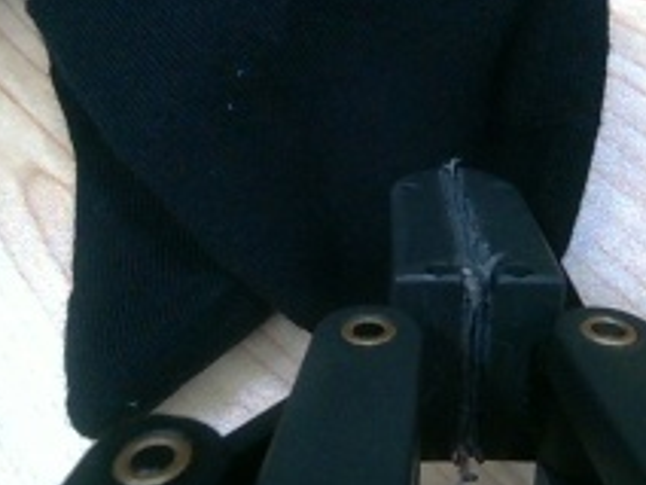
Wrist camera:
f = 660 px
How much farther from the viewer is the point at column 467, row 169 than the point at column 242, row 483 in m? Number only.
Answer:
0.03
